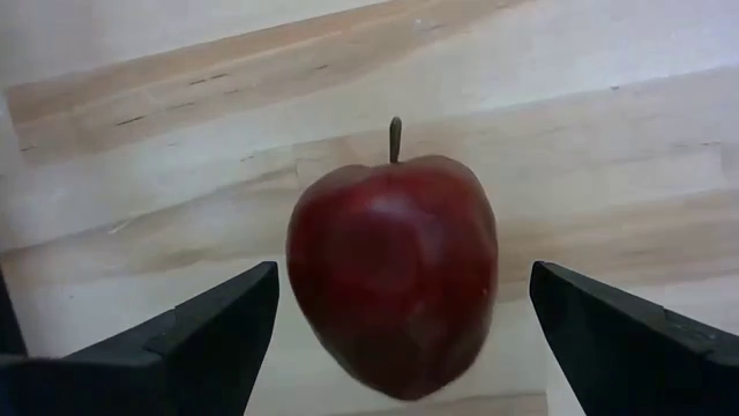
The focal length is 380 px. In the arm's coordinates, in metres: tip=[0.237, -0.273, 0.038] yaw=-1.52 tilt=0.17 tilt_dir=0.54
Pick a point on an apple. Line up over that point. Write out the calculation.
Apple: at (393, 272)
Spot straight below the gripper: (407, 276)
Gap right in the image ≈ -0.004 m
Gap up in the image ≈ 0.007 m
Image right, in the arm's axes = (cos(yaw), sin(yaw)) = (cos(-1.52), sin(-1.52)) = (0.051, -0.999)
Image up, in the arm's axes = (-sin(yaw), cos(yaw)) = (0.999, 0.051)
Move = gap right × image right + gap up × image up = -0.004 × (0.051, -0.999) + 0.007 × (0.999, 0.051) = (0.007, 0.004) m
Goal = tip + move = (0.237, -0.273) + (0.007, 0.004) = (0.244, -0.269) m
Length of the move = √(0.007² + 0.004²) = 0.008 m
Lined up to begin with (within 0.02 m)? 0.008 < 0.02, so yes
